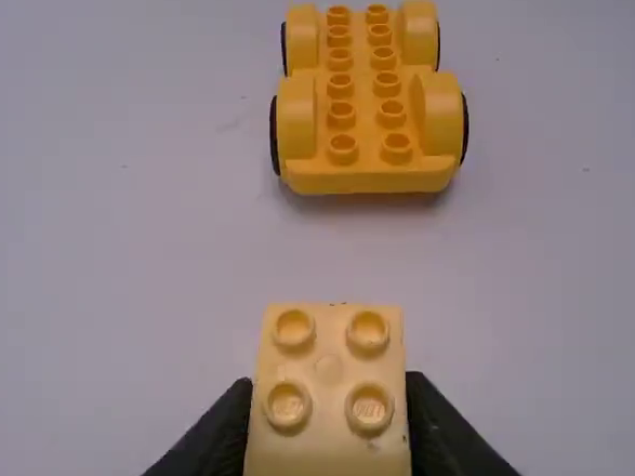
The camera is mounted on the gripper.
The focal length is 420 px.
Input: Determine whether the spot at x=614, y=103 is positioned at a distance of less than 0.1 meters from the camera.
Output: no
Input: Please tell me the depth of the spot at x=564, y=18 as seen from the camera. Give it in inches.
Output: about 8.1 inches
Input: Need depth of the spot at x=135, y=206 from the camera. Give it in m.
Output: about 0.147 meters
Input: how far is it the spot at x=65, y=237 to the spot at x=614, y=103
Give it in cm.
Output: about 21.2 centimeters
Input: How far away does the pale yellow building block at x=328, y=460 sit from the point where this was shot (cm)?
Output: about 7.9 centimeters
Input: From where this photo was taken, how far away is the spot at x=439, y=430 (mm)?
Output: about 67 millimeters
